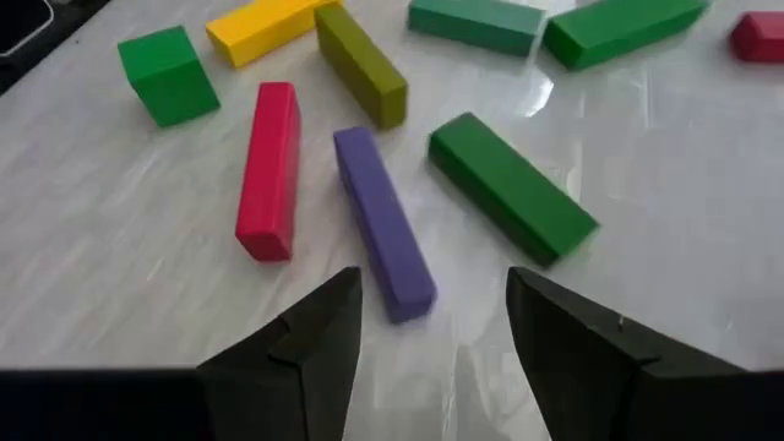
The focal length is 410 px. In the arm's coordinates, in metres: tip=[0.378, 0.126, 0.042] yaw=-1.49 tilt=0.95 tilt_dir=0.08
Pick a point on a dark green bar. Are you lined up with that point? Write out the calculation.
Dark green bar: pixel (511, 185)
Going straight down, the gripper lands at: (421, 341)
Error right in the picture ≈ 0.038 m
Error up in the picture ≈ 0.057 m
Picture right, in the arm's axes = (cos(yaw), sin(yaw)) = (cos(-1.49), sin(-1.49)) = (0.081, -0.997)
Picture up, in the arm's axes = (-sin(yaw), cos(yaw)) = (0.997, 0.081)
Move = error right × picture right + error up × picture up = 0.038 × (0.081, -0.997) + 0.057 × (0.997, 0.081) = (0.060, -0.033) m
Goal = tip + move = (0.378, 0.126) + (0.060, -0.033) = (0.438, 0.093) m
Distance to move = √(0.060² + (-0.033)²) = 0.068 m
Lined up (within 0.02 m)? 0.068 ≥ 0.02, so no
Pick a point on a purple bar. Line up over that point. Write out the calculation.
Purple bar: pixel (382, 223)
Going straight down, the gripper lands at: (421, 341)
Error right in the picture ≈ -0.013 m
Error up in the picture ≈ 0.034 m
Picture right, in the arm's axes = (cos(yaw), sin(yaw)) = (cos(-1.49), sin(-1.49)) = (0.081, -0.997)
Picture up, in the arm's axes = (-sin(yaw), cos(yaw)) = (0.997, 0.081)
Move = error right × picture right + error up × picture up = -0.013 × (0.081, -0.997) + 0.034 × (0.997, 0.081) = (0.033, 0.016) m
Goal = tip + move = (0.378, 0.126) + (0.033, 0.016) = (0.411, 0.142) m
Distance to move = √(0.033² + 0.016²) = 0.037 m
Lined up already (within 0.02 m)? 0.037 ≥ 0.02, so no
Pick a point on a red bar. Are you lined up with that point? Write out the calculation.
Red bar: pixel (268, 170)
Going straight down, the gripper lands at: (421, 341)
Error right in the picture ≈ -0.058 m
Error up in the picture ≈ 0.056 m
Picture right, in the arm's axes = (cos(yaw), sin(yaw)) = (cos(-1.49), sin(-1.49)) = (0.081, -0.997)
Picture up, in the arm's axes = (-sin(yaw), cos(yaw)) = (0.997, 0.081)
Move = error right × picture right + error up × picture up = -0.058 × (0.081, -0.997) + 0.056 × (0.997, 0.081) = (0.051, 0.062) m
Goal = tip + move = (0.378, 0.126) + (0.051, 0.062) = (0.429, 0.188) m
Distance to move = √(0.051² + 0.062²) = 0.080 m
Lined up (within 0.02 m)? 0.080 ≥ 0.02, so no
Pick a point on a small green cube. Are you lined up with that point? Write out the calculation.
Small green cube: pixel (168, 75)
Going straight down, the gripper lands at: (421, 341)
Error right in the picture ≈ -0.111 m
Error up in the picture ≈ 0.110 m
Picture right, in the arm's axes = (cos(yaw), sin(yaw)) = (cos(-1.49), sin(-1.49)) = (0.081, -0.997)
Picture up, in the arm's axes = (-sin(yaw), cos(yaw)) = (0.997, 0.081)
Move = error right × picture right + error up × picture up = -0.111 × (0.081, -0.997) + 0.110 × (0.997, 0.081) = (0.101, 0.120) m
Goal = tip + move = (0.378, 0.126) + (0.101, 0.120) = (0.479, 0.246) m
Distance to move = √(0.101² + 0.120²) = 0.157 m
Lined up (within 0.02 m)? 0.157 ≥ 0.02, so no
